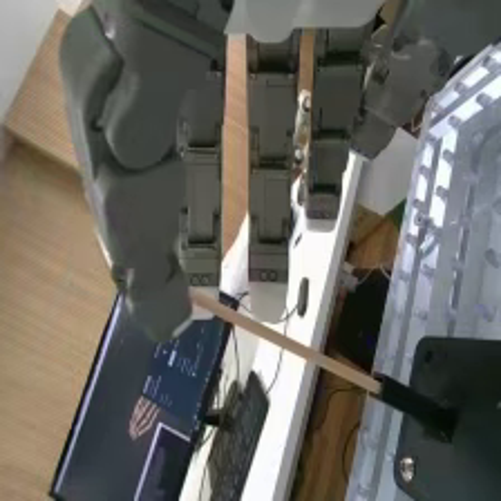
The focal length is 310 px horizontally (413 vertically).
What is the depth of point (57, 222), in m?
2.36
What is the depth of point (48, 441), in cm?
218.9
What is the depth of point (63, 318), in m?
2.30
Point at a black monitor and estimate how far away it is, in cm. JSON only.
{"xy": [137, 423], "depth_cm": 81.5}
